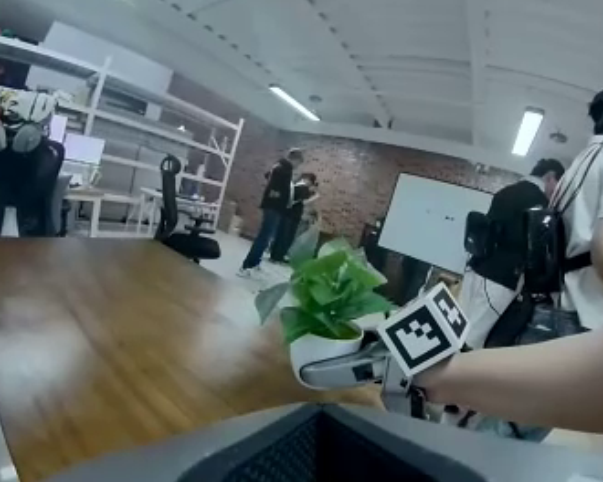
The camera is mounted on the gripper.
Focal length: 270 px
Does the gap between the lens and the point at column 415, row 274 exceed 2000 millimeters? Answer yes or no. Yes
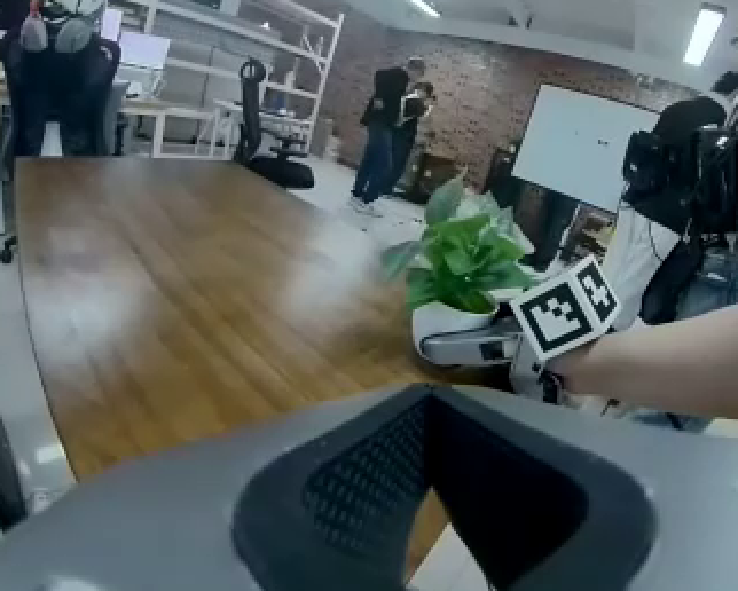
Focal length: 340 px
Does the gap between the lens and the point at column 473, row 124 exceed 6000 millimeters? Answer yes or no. No
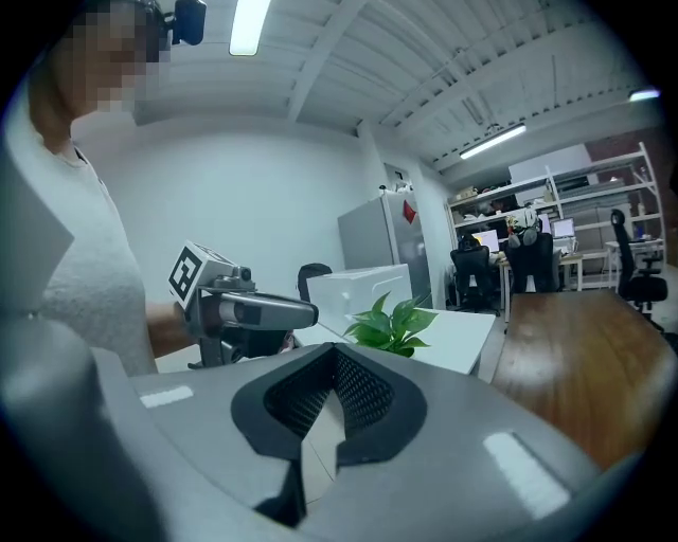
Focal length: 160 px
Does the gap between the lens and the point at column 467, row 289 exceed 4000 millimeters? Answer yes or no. No
